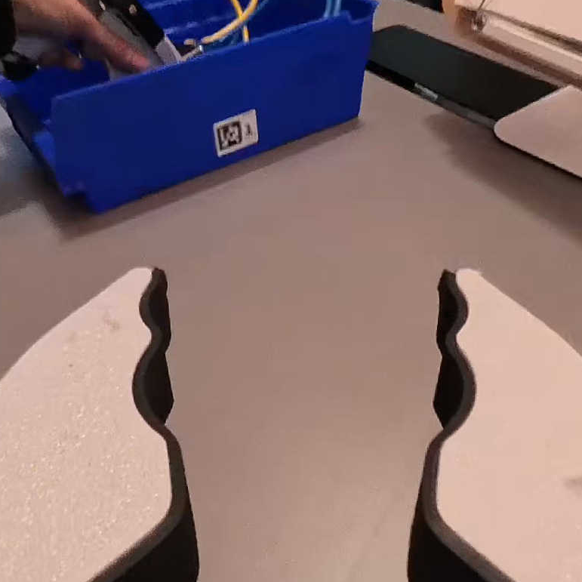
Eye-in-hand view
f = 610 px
Q1. Find the distance between the grey table at (284, 214) and the camera. Round it. Use a full sentence.
A1. The distance between the camera and the grey table at (284, 214) comes out to 48 centimeters.

Q2. Which is the more distant of the spot at (369, 424) and the spot at (170, 112)? Use a full sentence.
A2. Of the spot at (369, 424) and the spot at (170, 112), the camera is farther from the spot at (170, 112).

Q3. Say the depth of the spot at (420, 408). Round it. Use a full sentence.
A3. The image puts the spot at (420, 408) at a depth of 33 centimeters.

Q4. Depth estimate for the spot at (300, 239), please. Round it. Use a full sentence.
A4. From the viewpoint of this photo, the spot at (300, 239) is 45 centimeters away.

Q5. How much distance separates the camera from the spot at (56, 124)? Round it. Use a full sentence.
A5. The spot at (56, 124) is at a depth of 43 centimeters.

Q6. which one closer to camera, the spot at (550, 154) or the spot at (291, 534)? Use a full sentence.
A6. In the comparison between the spot at (550, 154) and the spot at (291, 534), the closer to the camera is the spot at (291, 534).

